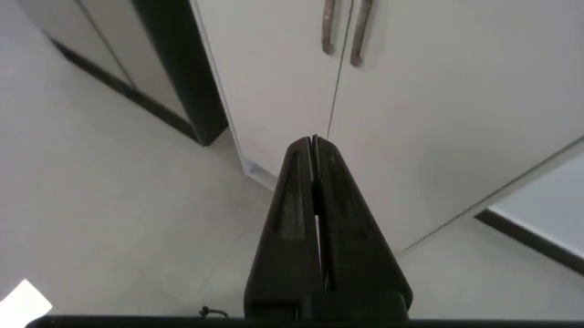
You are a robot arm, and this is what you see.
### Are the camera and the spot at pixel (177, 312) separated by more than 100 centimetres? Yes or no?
No

